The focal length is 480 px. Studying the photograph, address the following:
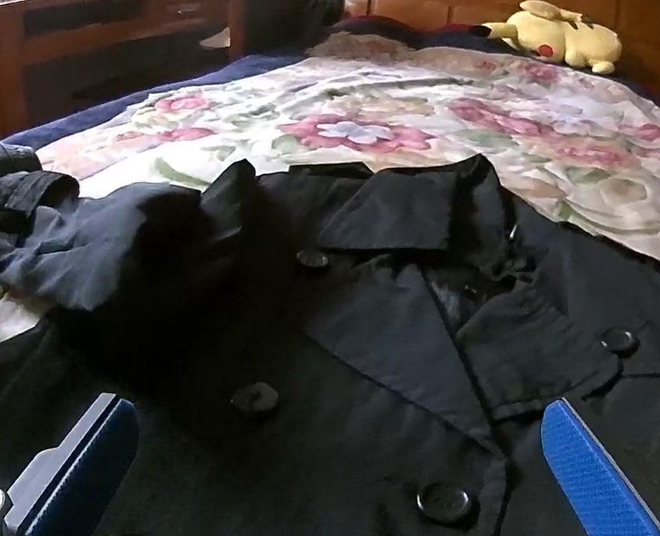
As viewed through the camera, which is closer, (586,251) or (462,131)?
(586,251)

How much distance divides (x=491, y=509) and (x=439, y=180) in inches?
12.54

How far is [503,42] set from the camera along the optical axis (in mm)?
1331

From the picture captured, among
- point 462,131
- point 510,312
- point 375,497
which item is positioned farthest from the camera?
point 462,131

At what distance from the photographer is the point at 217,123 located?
671mm

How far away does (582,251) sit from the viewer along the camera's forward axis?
0.336 m

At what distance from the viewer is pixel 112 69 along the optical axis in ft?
4.359

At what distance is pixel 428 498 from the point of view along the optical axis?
17.9cm

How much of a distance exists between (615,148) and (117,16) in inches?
54.81

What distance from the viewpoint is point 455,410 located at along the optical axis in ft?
0.731

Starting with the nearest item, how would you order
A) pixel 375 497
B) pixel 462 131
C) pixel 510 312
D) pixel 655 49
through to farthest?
1. pixel 375 497
2. pixel 510 312
3. pixel 462 131
4. pixel 655 49

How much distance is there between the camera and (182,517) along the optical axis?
0.533ft

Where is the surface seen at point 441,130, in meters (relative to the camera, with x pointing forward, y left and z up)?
(0.693, -0.167, 0.208)

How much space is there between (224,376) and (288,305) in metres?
0.071

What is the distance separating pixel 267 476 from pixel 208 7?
5.901 ft

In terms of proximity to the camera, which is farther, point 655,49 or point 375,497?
point 655,49

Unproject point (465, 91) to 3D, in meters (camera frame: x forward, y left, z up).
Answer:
(0.985, -0.298, 0.388)

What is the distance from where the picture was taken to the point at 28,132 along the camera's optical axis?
61.7 centimetres

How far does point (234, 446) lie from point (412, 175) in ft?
1.061

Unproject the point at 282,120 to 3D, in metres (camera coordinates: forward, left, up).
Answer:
(0.687, 0.070, 0.217)

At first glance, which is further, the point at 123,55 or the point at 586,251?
the point at 123,55

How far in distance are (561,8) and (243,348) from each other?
5.599 ft

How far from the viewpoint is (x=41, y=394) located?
20.6 cm
